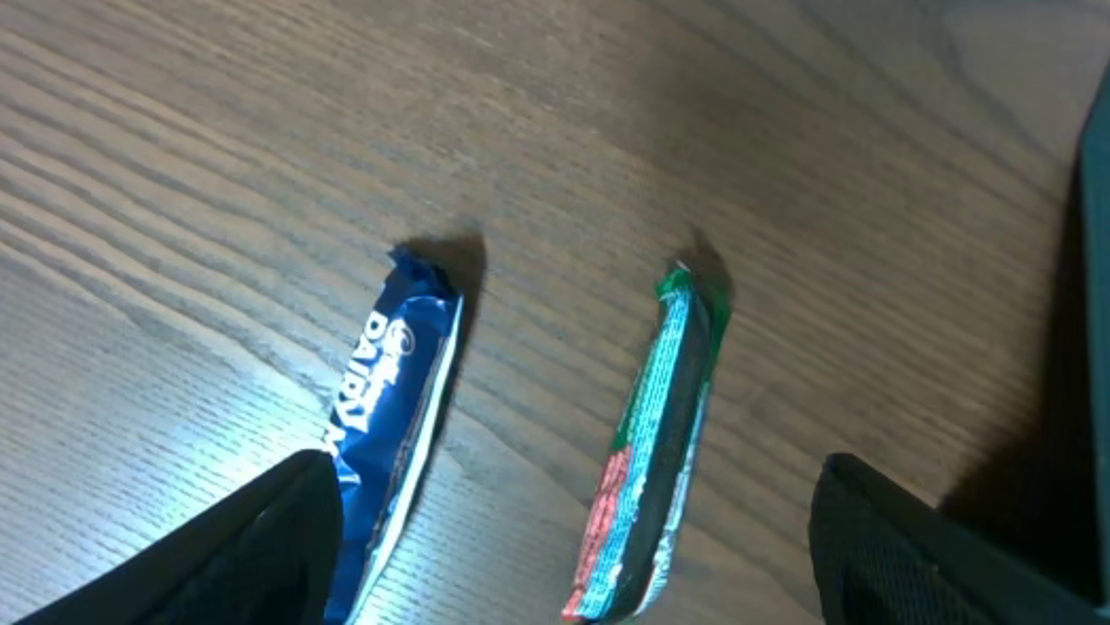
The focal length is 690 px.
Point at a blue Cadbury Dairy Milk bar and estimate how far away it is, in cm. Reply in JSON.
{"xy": [380, 433], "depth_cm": 24.0}
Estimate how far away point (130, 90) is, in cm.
26.1
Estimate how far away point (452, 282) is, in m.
0.267
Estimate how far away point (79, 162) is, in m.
0.259
